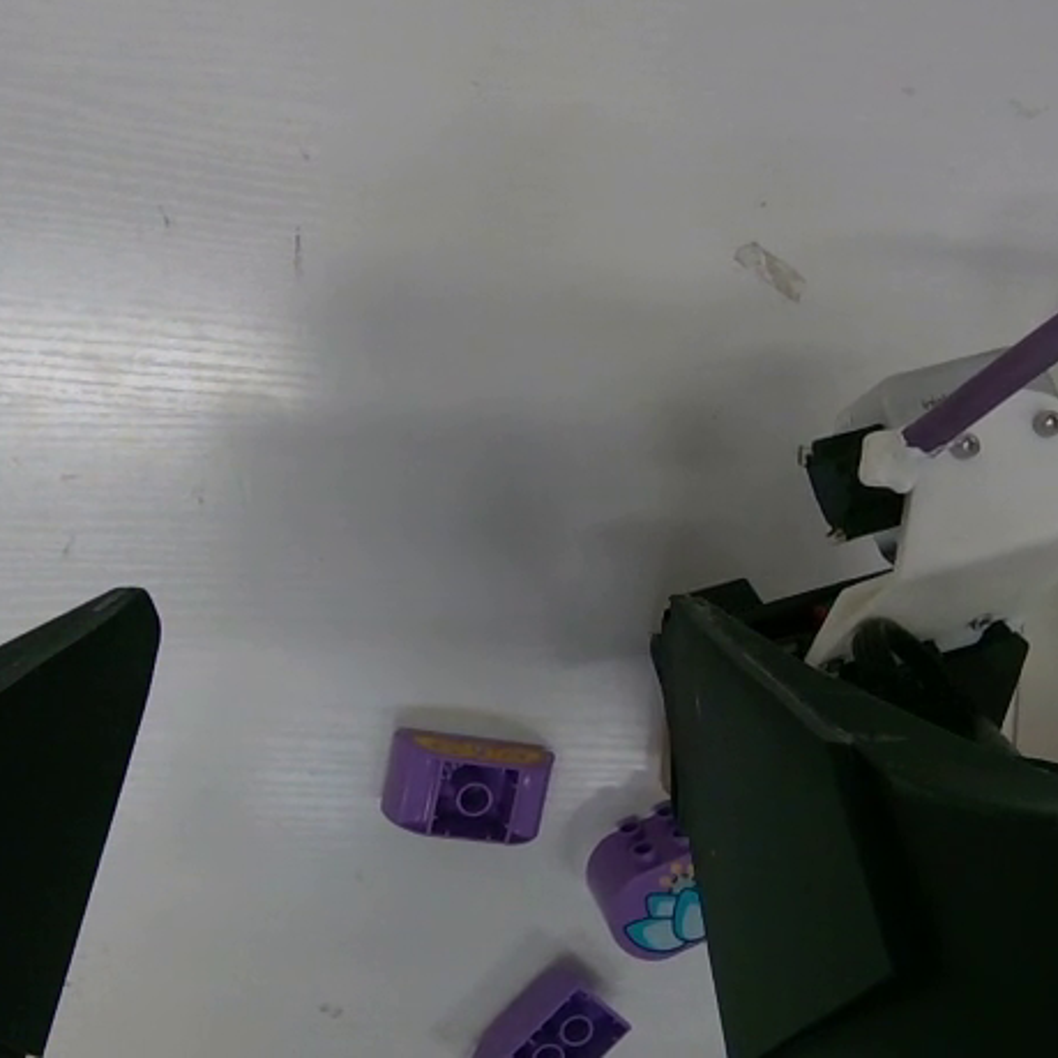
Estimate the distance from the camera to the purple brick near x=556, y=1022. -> around 35.4 cm
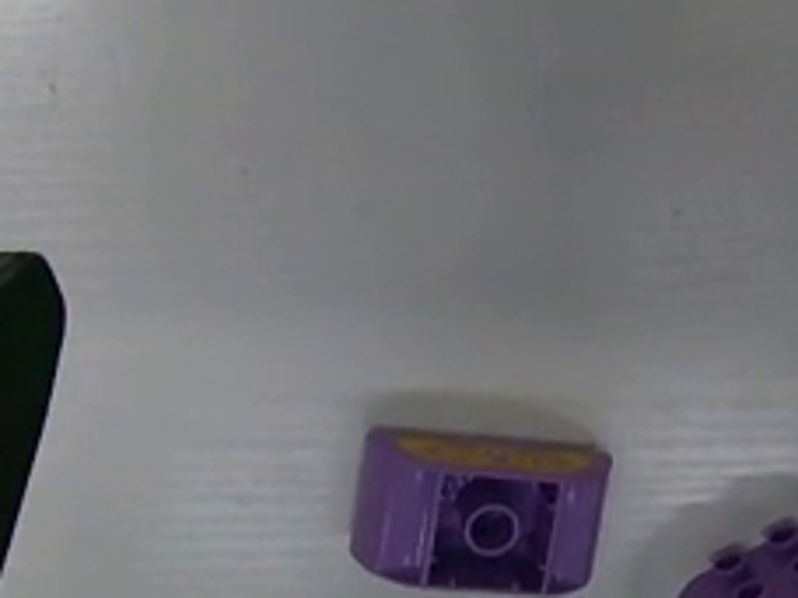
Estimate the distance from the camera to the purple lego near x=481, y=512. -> around 33.2 cm
